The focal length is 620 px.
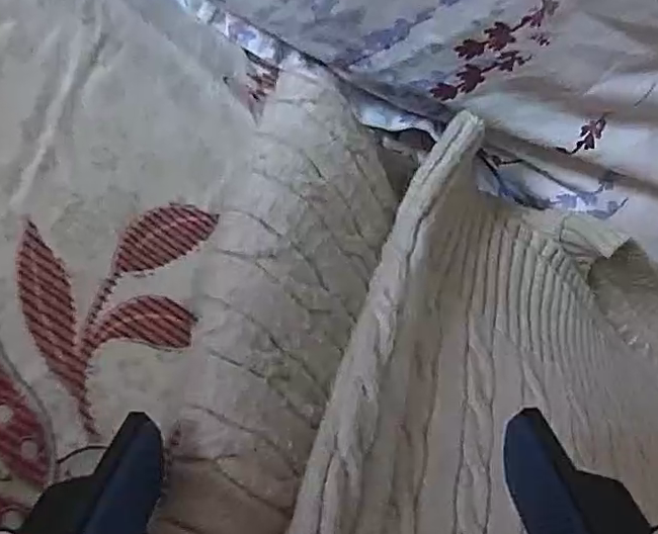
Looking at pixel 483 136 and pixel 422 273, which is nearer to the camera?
pixel 422 273

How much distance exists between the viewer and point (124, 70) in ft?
0.53

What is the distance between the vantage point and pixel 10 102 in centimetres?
13.4

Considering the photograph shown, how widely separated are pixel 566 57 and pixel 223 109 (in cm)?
10.8

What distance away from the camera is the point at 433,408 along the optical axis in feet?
0.54

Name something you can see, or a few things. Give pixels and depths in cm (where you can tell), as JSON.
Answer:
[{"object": "folded sleeve", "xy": [268, 295], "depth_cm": 14.2}, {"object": "sweater", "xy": [439, 519]}]

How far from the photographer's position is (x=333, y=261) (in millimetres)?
158

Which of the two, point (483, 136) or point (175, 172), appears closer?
point (175, 172)

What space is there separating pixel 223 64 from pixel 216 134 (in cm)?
3.0

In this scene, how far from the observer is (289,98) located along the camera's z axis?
0.17 m

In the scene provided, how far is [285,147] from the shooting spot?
0.526 feet

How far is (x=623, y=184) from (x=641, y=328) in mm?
110

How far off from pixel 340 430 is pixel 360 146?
8.0 centimetres

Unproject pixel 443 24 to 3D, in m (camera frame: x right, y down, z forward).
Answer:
(0.033, -0.071, 0.170)

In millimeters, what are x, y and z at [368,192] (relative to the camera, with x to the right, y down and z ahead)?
(11, -21, 172)

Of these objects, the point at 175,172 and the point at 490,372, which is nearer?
the point at 175,172

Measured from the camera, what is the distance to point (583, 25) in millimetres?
169

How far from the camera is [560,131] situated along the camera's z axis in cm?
20.7
